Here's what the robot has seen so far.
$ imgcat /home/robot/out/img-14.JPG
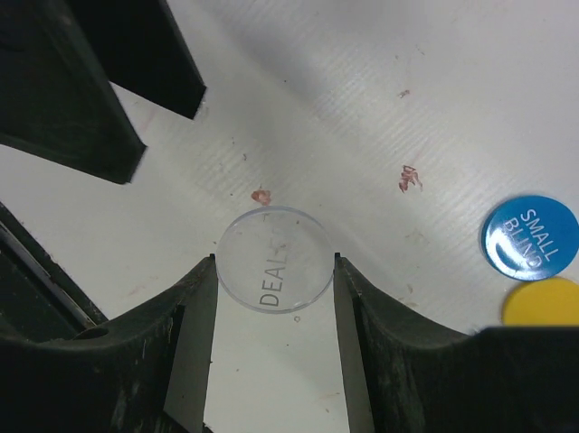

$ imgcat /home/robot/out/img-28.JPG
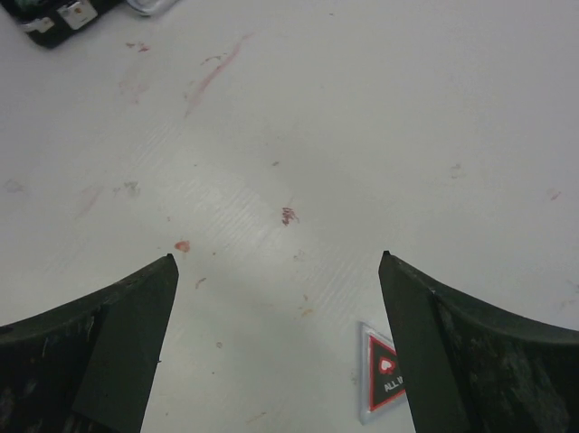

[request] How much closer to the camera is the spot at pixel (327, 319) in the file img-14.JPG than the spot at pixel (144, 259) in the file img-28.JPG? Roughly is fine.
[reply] 6 cm
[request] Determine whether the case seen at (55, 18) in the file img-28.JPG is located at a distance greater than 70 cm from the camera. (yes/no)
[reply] no
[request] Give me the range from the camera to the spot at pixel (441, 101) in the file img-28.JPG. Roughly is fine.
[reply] 33 cm
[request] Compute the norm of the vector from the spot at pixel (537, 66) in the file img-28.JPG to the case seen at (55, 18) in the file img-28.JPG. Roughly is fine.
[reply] 46 cm
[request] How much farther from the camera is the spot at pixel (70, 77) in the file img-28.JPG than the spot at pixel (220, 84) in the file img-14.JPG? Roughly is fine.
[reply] 12 cm
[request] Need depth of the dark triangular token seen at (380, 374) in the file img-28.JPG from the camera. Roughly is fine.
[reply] 26 cm
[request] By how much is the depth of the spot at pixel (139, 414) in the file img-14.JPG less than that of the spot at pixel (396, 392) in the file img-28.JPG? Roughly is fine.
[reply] 19 cm
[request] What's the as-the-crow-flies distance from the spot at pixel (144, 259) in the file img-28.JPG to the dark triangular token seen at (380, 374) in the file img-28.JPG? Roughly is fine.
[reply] 21 cm
